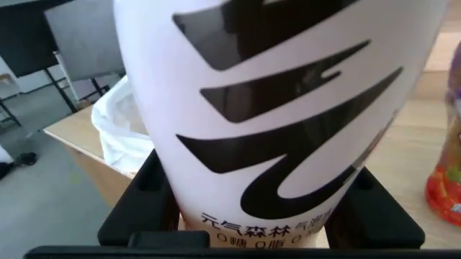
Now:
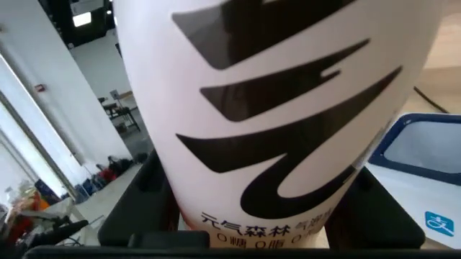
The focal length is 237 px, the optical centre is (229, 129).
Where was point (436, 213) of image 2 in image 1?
hidden
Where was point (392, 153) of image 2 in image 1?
hidden
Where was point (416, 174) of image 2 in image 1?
hidden
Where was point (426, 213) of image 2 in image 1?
hidden
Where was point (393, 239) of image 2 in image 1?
on the gripper
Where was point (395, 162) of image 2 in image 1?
hidden
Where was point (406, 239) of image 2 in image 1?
on the gripper
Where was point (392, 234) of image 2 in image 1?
on the gripper
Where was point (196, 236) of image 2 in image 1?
on the gripper
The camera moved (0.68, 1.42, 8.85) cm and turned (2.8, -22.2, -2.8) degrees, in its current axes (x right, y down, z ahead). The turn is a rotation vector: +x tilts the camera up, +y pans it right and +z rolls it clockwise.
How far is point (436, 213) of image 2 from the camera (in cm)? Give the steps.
In image 1: hidden, so can't triangulate
Depth by eye ~ 18.6 cm
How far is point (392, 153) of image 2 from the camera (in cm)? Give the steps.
In image 1: hidden, so can't triangulate
Depth by eye ~ 22.9 cm
